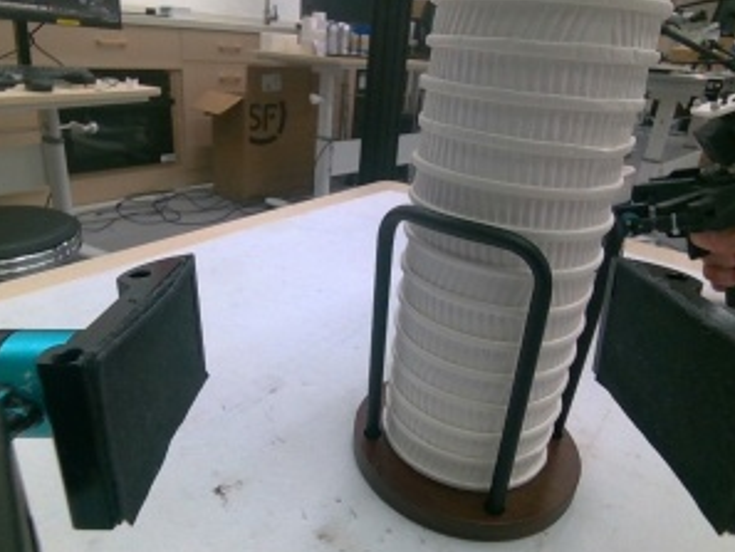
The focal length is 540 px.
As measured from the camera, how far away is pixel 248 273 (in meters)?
0.440

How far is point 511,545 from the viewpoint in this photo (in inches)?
8.60

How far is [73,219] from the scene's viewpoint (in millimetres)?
1138

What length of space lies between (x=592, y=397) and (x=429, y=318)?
0.164 meters

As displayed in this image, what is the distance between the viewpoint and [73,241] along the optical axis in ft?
3.549

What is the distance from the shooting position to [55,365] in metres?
0.064

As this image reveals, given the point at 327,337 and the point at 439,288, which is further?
the point at 327,337

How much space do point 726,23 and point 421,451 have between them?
3154mm

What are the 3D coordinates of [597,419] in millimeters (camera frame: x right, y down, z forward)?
(128, 80, 300)

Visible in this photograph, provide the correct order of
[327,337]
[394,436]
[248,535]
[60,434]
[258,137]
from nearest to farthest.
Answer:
1. [60,434]
2. [248,535]
3. [394,436]
4. [327,337]
5. [258,137]

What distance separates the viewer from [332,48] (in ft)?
7.401

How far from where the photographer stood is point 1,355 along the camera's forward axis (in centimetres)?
7.4

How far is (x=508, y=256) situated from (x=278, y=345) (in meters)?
0.196

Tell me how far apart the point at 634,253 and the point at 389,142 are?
102.7cm

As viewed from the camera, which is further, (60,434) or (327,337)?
(327,337)

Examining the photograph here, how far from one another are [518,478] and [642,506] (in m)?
0.064

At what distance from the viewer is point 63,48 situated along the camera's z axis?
7.331ft

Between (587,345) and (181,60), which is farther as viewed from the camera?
(181,60)

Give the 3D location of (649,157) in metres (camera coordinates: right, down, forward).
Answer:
(1.318, -0.555, 2.546)

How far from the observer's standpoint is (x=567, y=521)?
9.16 inches

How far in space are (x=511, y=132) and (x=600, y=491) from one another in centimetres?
17.7

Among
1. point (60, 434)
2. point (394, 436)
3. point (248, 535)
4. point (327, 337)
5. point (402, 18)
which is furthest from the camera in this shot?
point (402, 18)

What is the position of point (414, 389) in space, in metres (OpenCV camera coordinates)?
(0.019, 0.048, 0.225)
